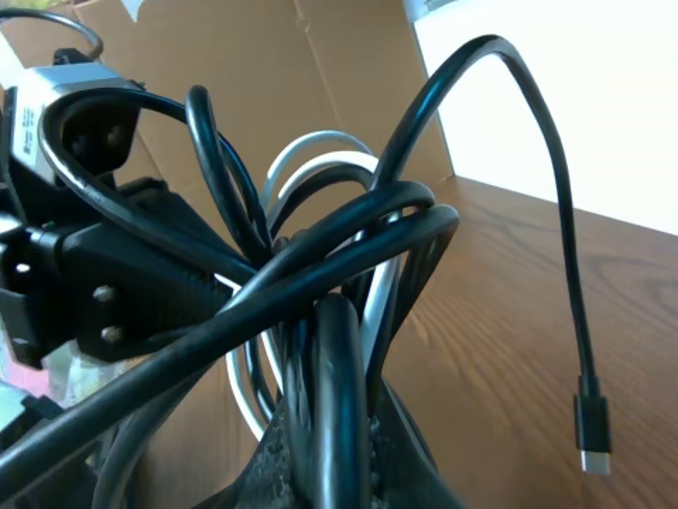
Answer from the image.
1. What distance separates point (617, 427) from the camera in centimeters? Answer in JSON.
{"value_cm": 39.3}
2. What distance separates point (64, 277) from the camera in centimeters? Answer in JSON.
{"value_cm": 18.9}
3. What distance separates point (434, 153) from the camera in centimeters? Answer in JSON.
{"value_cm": 106.9}
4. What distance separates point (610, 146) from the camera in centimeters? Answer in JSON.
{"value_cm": 63.3}
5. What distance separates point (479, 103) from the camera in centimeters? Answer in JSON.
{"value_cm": 88.0}
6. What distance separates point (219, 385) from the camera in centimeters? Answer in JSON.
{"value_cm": 65.9}
